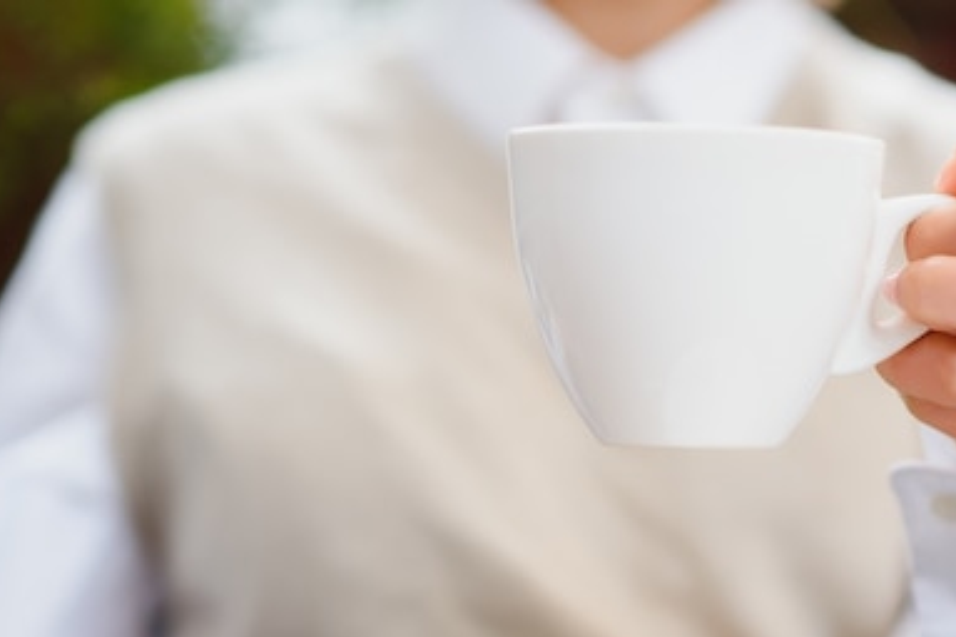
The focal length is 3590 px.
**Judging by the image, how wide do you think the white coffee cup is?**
About 93 mm

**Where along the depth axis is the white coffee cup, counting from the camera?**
About 807 mm

